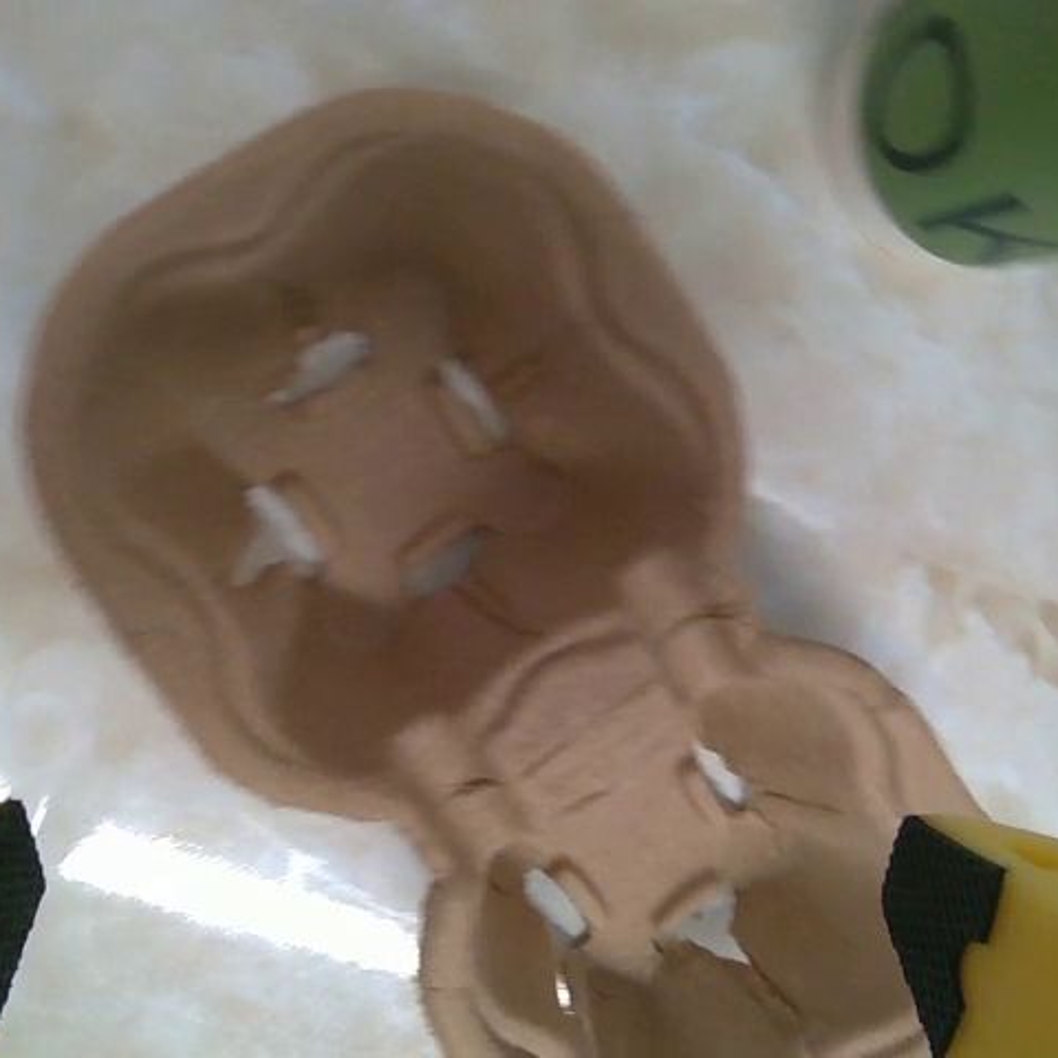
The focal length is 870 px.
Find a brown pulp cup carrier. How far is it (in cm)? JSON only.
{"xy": [389, 461], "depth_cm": 17.9}
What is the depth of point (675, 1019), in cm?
19.2
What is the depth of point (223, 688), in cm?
13.4
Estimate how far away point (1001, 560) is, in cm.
21.8
